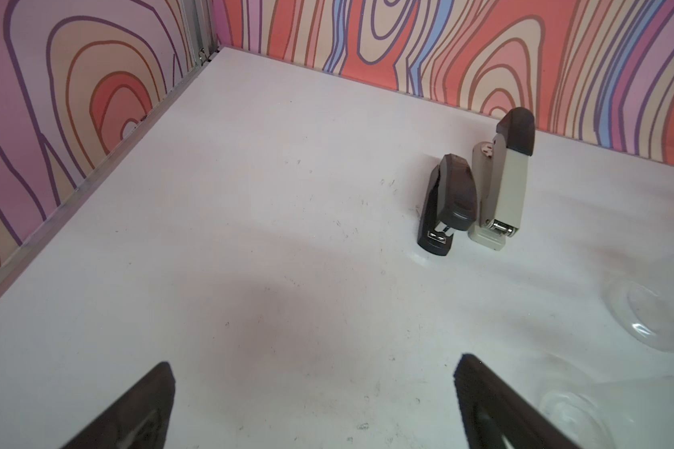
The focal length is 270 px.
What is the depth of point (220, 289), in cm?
21.4
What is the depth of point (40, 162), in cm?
25.5
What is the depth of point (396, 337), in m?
0.21
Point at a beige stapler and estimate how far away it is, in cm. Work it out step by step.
Pixel: (501, 158)
Edge pixels: (487, 246), (509, 111)
Span in the image = √((509 - 487)² + (246 - 111)²) = 137 px
Physical span ≈ 14.5 cm
Depth = focal length × physical span / span in the image = 270 × 14.5 / 137 = 28.6 cm
